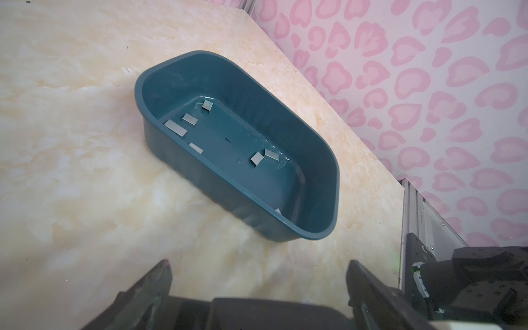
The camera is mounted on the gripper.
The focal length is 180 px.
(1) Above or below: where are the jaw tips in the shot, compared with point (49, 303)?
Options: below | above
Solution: above
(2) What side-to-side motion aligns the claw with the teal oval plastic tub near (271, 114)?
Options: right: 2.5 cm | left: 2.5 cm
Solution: right: 2.5 cm
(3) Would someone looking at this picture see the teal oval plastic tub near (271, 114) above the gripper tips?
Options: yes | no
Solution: yes
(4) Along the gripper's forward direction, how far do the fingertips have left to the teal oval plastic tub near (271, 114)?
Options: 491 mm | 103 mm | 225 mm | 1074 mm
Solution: 225 mm
